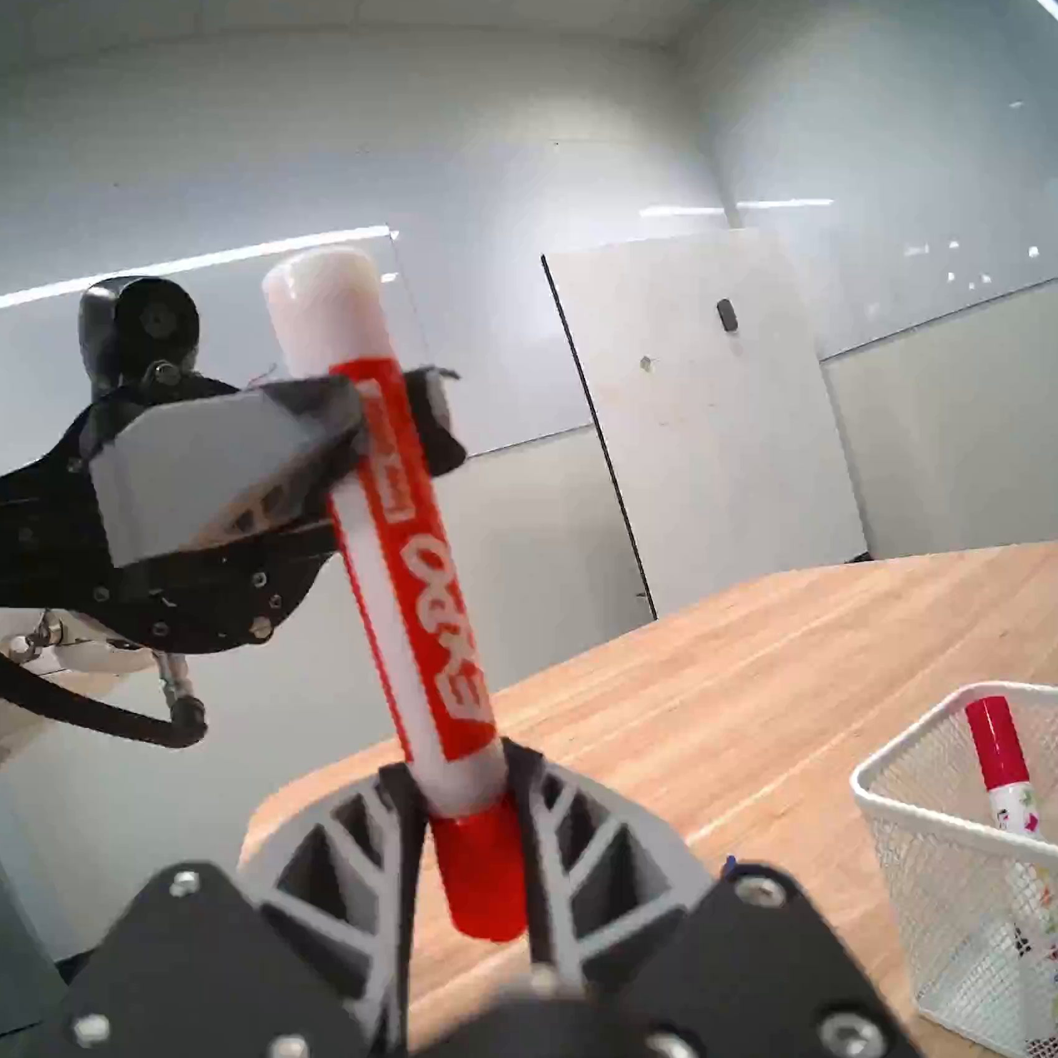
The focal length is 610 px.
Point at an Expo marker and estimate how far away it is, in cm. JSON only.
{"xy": [425, 582], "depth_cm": 9.5}
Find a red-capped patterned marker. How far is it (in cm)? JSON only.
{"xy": [1006, 771], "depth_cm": 19.5}
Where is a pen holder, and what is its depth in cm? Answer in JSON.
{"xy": [1032, 842], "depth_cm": 13.3}
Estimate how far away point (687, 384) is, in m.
2.19
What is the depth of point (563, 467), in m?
2.30
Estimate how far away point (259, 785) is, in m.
1.92
